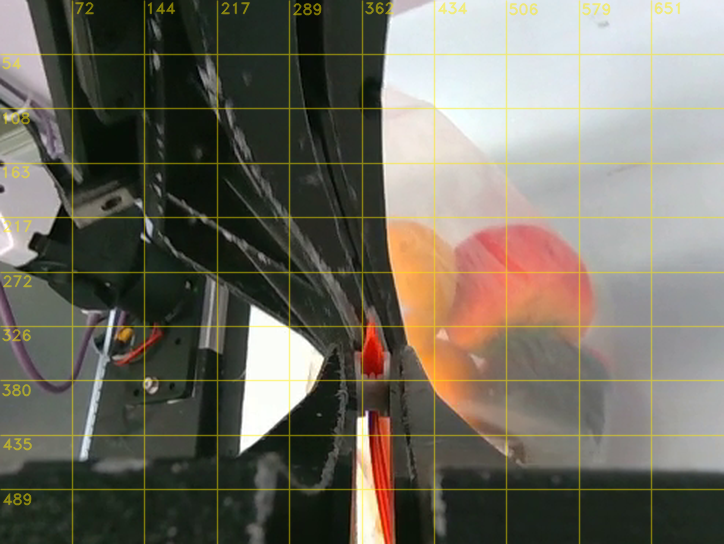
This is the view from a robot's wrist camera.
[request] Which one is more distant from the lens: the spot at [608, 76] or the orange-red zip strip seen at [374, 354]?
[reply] The spot at [608, 76].
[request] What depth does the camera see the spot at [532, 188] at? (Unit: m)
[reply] 0.426 meters.
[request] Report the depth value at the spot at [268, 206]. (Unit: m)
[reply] 0.137 meters.
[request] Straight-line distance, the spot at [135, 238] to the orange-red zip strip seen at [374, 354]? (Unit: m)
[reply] 0.381 meters.
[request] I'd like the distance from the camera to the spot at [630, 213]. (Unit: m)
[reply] 0.383 meters.
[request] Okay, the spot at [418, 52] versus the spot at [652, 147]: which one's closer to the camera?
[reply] The spot at [652, 147].
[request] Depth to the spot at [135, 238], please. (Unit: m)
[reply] 0.464 meters.
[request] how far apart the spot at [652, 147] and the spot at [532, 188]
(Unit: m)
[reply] 0.086 meters.
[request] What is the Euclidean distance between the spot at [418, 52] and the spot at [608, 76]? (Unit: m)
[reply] 0.181 meters.
